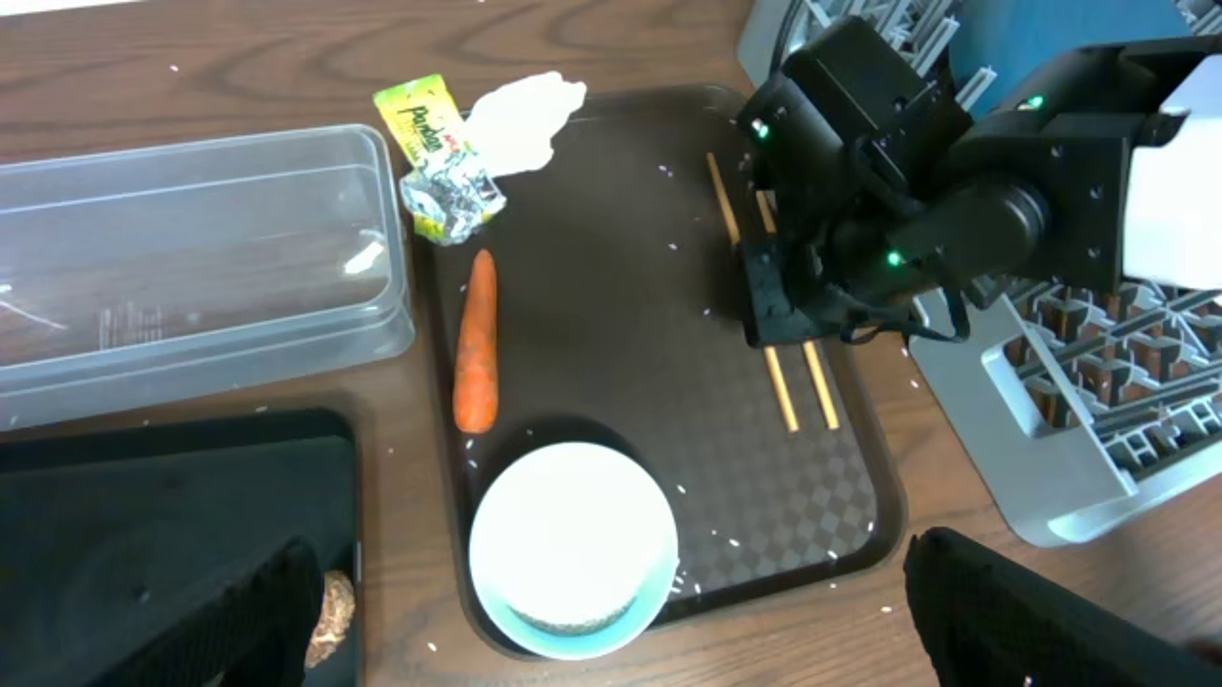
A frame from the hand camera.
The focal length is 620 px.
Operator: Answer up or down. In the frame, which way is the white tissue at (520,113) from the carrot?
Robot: up
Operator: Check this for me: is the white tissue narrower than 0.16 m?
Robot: yes
